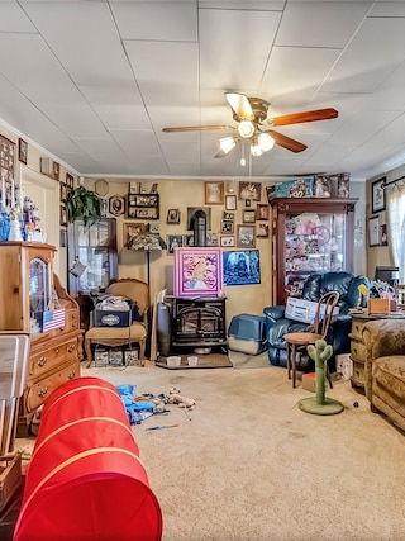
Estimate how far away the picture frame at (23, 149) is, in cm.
382.2
